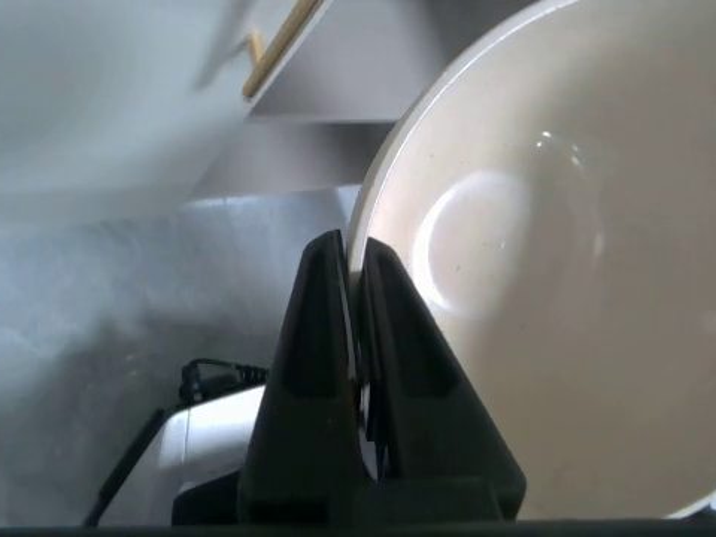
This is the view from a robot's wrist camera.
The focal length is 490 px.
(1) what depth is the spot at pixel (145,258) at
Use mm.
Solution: 806
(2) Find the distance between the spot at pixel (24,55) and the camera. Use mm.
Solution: 255
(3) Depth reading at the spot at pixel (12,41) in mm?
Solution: 240
